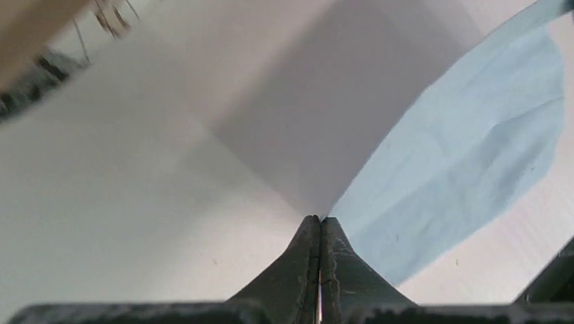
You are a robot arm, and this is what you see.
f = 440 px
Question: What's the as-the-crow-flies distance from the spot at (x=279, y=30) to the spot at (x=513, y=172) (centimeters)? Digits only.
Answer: 14.4

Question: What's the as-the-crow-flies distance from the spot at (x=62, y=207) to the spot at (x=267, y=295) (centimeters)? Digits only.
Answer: 14.8

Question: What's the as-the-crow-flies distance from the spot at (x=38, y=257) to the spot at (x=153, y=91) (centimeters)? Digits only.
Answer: 8.7

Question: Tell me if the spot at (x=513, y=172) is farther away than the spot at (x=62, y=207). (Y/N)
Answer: Y

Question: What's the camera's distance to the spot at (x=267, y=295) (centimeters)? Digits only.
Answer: 8.1

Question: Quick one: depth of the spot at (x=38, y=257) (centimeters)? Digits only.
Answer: 19.6

